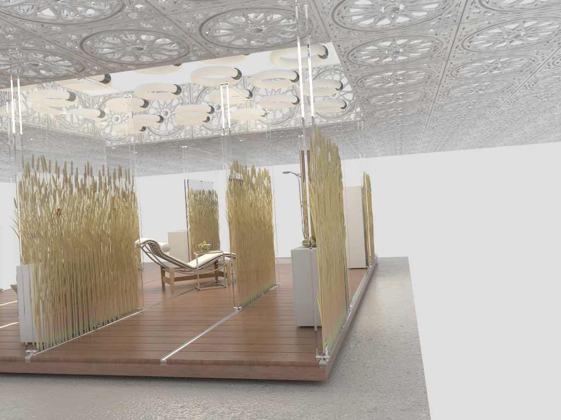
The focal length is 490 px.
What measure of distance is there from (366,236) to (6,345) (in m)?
6.02

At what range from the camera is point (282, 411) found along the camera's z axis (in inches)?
120

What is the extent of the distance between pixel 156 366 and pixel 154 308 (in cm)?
228

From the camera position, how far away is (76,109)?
4829mm

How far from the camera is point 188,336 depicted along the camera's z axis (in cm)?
445

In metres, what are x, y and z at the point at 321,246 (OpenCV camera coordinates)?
(0.29, 0.26, 3.47)

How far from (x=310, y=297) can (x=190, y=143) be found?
7.51 m

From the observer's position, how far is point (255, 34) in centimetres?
465

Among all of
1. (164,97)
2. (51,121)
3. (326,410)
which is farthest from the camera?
(164,97)

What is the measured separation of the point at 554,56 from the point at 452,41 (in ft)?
5.58

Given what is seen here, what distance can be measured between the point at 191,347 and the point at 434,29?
12.4ft

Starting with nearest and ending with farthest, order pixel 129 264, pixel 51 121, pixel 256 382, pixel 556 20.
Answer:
pixel 256 382
pixel 51 121
pixel 556 20
pixel 129 264

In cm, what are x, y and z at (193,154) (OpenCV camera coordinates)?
(-190, -122, 1059)

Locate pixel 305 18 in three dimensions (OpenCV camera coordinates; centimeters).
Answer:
(19, -149, 378)

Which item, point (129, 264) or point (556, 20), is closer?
point (556, 20)

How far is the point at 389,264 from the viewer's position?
10.4 meters

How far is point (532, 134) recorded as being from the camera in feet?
43.2

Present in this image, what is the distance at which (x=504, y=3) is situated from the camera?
428 cm

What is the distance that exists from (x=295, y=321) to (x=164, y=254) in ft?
11.1

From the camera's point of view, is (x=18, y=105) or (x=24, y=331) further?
(x=24, y=331)

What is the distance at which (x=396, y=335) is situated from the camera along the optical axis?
4668 mm

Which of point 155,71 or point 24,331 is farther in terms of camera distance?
point 155,71

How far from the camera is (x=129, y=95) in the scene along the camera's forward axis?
19.1 feet
